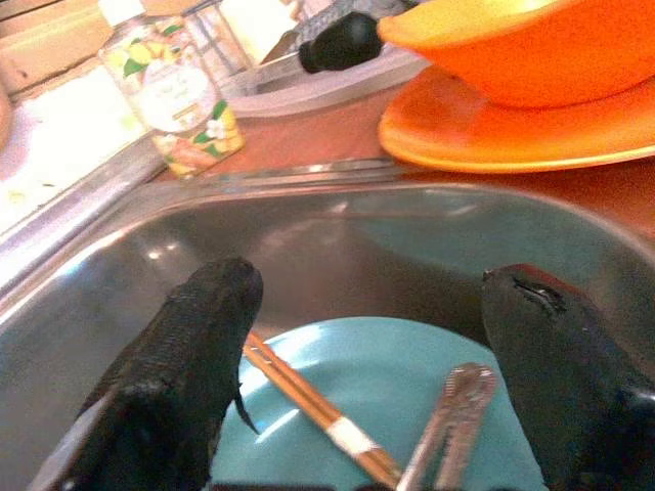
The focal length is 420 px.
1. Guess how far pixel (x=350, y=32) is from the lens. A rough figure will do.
Its depth is about 14 inches.
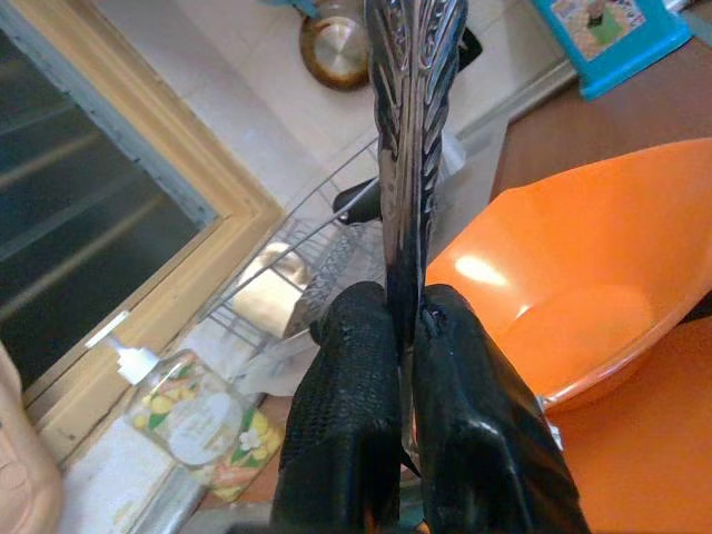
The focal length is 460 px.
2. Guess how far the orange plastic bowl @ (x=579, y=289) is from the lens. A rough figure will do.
Its depth is about 10 inches.
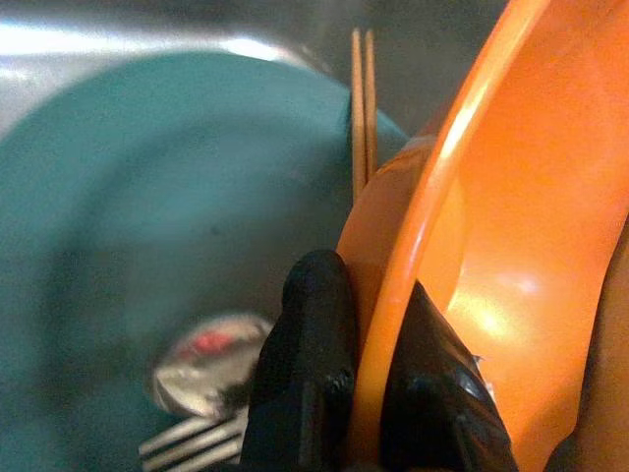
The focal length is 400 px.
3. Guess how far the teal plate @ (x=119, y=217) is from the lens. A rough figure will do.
Its depth is about 5 inches.
